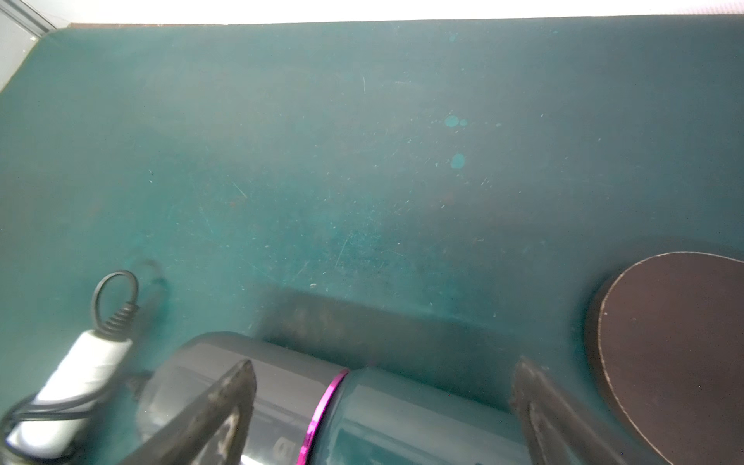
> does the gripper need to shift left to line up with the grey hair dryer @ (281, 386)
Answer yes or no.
Yes
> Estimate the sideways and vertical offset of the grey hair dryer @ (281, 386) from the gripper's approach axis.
0.057 meters left; 0.055 meters down.
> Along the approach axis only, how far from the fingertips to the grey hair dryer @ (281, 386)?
0.032 meters forward.
